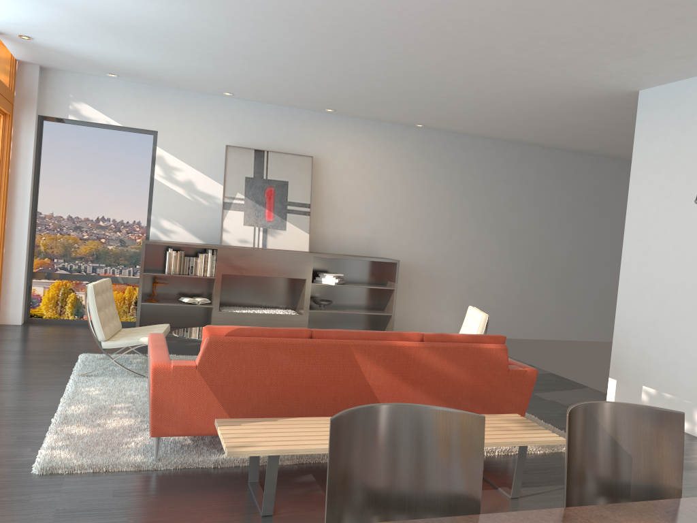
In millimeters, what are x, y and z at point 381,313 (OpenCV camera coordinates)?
(455, 791, 8325)

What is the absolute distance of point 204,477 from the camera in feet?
11.3

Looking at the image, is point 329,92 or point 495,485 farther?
point 329,92

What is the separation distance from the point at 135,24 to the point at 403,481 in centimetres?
497

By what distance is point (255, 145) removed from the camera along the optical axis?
8289 mm

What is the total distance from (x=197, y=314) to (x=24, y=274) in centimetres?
213

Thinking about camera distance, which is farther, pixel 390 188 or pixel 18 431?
pixel 390 188

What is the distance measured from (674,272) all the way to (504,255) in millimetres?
4246

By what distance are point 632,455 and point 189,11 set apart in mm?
4518

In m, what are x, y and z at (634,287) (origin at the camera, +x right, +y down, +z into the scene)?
(2.81, 0.31, 5.92)

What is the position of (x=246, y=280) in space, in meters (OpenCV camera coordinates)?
(-1.31, 0.31, 7.70)

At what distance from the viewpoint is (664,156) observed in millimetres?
5691

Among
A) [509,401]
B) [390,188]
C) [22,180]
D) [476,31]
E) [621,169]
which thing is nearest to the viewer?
[509,401]

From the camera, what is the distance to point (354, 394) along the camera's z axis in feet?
12.5

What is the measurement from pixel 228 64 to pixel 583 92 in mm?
3756

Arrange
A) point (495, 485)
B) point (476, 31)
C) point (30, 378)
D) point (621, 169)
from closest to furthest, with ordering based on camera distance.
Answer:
point (495, 485) < point (476, 31) < point (30, 378) < point (621, 169)

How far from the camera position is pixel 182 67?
6.76 metres

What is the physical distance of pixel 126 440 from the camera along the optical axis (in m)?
3.80

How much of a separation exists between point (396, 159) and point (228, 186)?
2570 millimetres

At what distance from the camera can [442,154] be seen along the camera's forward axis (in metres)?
9.23

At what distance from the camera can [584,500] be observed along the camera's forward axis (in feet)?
6.46

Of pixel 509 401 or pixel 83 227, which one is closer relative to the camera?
pixel 509 401

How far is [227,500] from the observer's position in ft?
10.5
